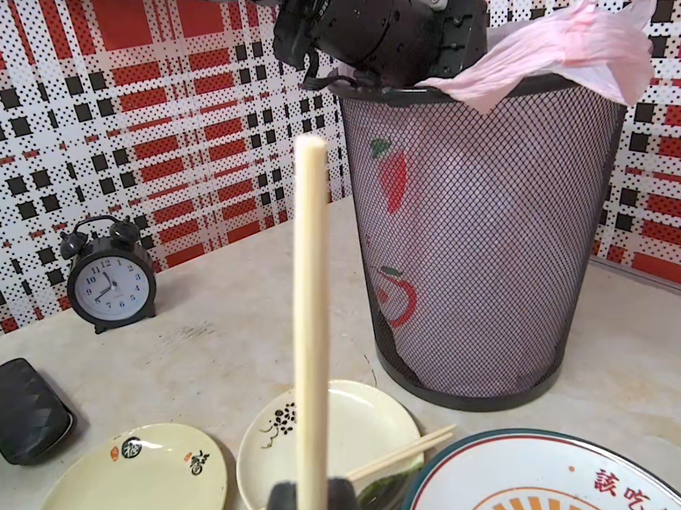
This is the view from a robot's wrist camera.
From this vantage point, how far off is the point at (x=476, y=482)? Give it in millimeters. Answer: Approximately 350 mm.
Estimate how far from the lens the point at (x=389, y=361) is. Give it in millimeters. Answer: Somewhere near 454 mm.
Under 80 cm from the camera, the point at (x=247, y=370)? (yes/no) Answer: Yes
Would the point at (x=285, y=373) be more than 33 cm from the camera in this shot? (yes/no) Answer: Yes
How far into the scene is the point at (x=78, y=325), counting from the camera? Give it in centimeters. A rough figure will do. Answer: The depth is 59 cm.
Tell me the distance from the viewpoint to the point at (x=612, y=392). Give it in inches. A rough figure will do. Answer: The depth is 17 in.
